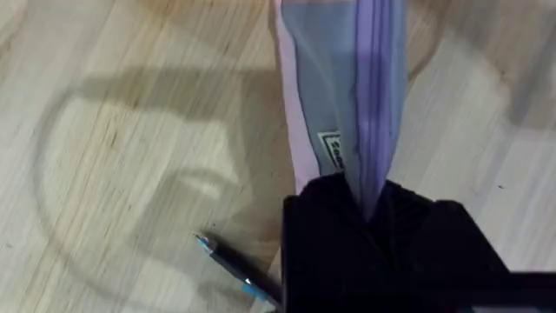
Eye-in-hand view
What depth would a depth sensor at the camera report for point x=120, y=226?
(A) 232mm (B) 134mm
(A) 232mm
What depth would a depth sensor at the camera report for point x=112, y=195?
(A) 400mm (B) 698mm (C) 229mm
(C) 229mm
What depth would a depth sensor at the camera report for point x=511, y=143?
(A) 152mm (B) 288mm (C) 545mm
(B) 288mm
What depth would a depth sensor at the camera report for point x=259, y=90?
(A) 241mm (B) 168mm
(A) 241mm
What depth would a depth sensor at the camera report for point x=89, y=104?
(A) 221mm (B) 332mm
(A) 221mm
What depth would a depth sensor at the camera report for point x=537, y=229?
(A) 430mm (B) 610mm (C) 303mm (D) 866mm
(C) 303mm
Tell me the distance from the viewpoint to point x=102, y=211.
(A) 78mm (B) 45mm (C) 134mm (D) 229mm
(D) 229mm
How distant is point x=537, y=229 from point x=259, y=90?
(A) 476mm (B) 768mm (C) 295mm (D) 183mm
(C) 295mm
